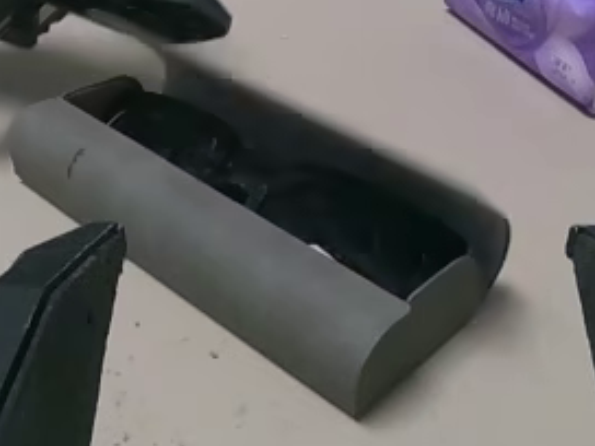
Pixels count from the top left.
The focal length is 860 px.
- What's the distance between the spot at pixel 545,302 and the spot at pixel 160,136? Measure in millimeters. Roughly is fine. Digits only.
= 133
- Estimate the camera's range to the spot at pixel 160,136. Measure in millimeters. Roughly is fine. Digits only.
= 286
- In this image, which is closer: the spot at pixel 112,123 or the case @ 270,237?
= case @ 270,237
